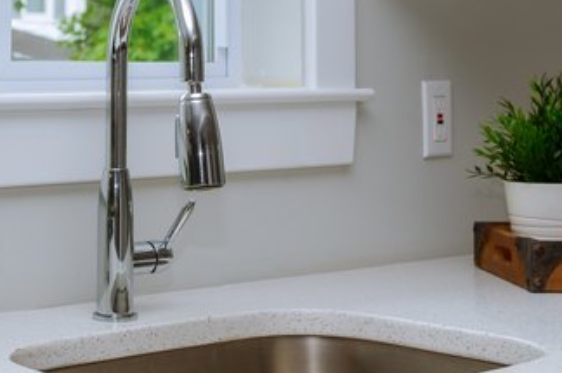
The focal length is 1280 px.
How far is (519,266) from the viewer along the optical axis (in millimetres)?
1739

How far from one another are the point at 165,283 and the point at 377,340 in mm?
318

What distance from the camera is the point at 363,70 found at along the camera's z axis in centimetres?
193

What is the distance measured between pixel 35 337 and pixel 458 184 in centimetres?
90

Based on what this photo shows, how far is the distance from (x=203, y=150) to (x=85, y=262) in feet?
1.06

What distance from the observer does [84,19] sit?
217cm

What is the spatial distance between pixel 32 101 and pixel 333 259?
0.58 metres

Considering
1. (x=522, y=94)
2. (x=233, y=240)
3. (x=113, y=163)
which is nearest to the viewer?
(x=113, y=163)

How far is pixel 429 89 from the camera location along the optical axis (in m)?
2.02

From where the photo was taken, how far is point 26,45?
1.86 metres

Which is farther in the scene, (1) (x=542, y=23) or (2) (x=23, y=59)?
(1) (x=542, y=23)

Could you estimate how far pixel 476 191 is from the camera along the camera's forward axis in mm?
2112

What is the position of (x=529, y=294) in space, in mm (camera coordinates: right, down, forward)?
(327, 141, 1699)

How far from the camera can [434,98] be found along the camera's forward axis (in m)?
2.03

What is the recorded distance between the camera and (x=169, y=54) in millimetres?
2246

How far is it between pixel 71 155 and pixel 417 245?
2.17ft

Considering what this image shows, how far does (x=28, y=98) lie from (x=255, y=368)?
1.41 ft

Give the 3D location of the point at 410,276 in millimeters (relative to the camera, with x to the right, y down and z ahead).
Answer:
(185, 129, 1848)

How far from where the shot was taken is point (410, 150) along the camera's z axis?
2006mm

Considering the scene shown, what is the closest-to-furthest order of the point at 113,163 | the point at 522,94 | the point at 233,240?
the point at 113,163 < the point at 233,240 < the point at 522,94

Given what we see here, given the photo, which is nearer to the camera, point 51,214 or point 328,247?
point 51,214

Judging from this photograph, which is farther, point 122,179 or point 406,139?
point 406,139

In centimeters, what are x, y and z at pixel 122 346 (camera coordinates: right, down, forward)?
(-18, 18, 144)
